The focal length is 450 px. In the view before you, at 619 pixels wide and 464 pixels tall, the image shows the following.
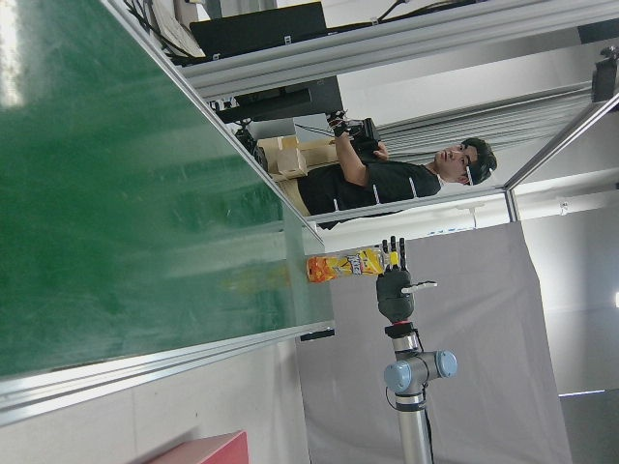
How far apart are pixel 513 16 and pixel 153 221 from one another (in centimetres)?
55.9

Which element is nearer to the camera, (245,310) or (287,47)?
(245,310)

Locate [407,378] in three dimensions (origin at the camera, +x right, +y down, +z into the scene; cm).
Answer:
(25.5, 38.7, 118.0)

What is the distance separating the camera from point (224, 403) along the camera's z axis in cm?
95.5

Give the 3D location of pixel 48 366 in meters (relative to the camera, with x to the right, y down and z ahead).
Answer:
(-0.122, 0.063, 0.207)

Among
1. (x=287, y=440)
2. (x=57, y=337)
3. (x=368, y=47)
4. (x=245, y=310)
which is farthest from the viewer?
(x=287, y=440)

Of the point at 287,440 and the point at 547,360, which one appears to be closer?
the point at 287,440

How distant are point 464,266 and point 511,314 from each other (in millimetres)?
235

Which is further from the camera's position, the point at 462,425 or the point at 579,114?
the point at 462,425

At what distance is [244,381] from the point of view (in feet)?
3.580

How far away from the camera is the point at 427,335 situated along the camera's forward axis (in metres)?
1.668

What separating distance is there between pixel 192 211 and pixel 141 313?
14.0cm

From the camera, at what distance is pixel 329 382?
1.698 meters

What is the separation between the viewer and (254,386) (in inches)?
46.11

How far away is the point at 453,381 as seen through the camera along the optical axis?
5.323 ft

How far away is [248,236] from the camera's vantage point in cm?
59.7

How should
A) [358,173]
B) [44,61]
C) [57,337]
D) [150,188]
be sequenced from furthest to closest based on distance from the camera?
1. [358,173]
2. [150,188]
3. [44,61]
4. [57,337]

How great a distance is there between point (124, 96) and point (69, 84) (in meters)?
0.067

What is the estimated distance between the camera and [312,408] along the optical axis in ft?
5.571

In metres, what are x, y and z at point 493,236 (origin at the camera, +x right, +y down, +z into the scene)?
(0.686, 0.016, 1.676)

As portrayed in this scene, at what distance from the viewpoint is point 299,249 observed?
40.05 inches

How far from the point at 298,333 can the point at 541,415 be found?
3.849ft

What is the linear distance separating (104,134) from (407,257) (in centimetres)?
154.2
